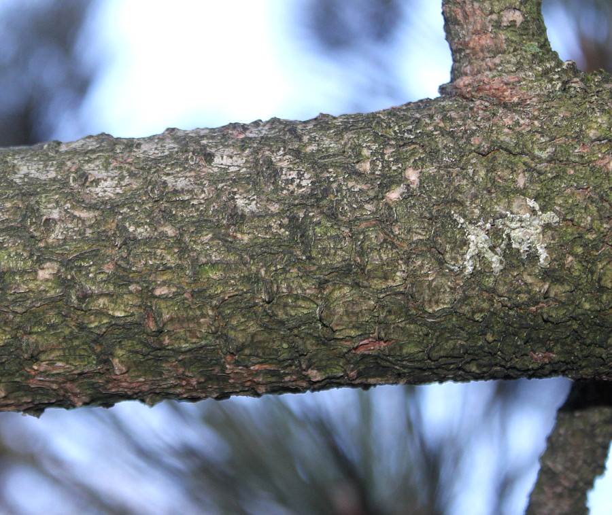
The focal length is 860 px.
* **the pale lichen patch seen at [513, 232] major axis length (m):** 0.04
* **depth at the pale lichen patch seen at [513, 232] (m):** 0.28
